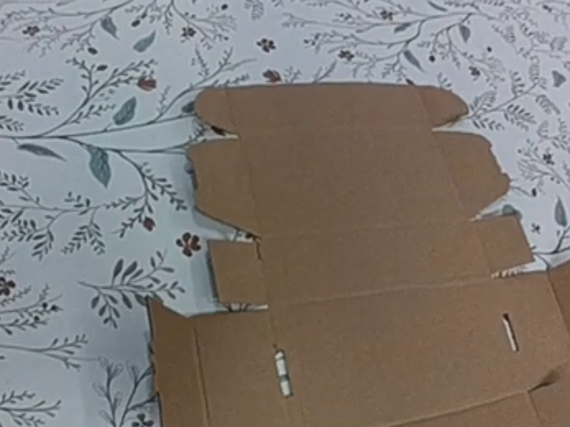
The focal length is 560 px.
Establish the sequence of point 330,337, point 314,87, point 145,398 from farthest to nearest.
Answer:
point 314,87, point 330,337, point 145,398

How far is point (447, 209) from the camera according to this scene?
43.5cm

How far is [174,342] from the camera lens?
330mm

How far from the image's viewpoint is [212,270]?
1.203 feet

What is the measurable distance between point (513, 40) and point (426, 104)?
0.625 ft

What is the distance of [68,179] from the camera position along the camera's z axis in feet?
1.25

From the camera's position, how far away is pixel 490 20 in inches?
23.35

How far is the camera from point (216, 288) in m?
0.36

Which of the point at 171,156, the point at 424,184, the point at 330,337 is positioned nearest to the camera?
the point at 330,337

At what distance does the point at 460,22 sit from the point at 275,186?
12.72 inches

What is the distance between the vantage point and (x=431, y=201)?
0.43 metres

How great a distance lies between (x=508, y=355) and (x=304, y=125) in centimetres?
23.7

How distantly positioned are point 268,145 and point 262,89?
0.06 m

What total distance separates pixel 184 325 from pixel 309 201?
13.4 centimetres

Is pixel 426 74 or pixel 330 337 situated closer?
pixel 330 337

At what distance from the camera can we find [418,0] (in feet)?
1.90

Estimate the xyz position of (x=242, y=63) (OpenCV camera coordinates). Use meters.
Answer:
(-0.035, -0.130, 0.472)

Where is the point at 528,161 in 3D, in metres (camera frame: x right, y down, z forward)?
(0.225, -0.048, 0.486)

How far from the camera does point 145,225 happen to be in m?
0.38

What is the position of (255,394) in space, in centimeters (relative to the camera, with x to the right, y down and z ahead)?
(-1.7, 11.0, 32.9)

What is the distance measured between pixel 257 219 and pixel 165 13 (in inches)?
9.01
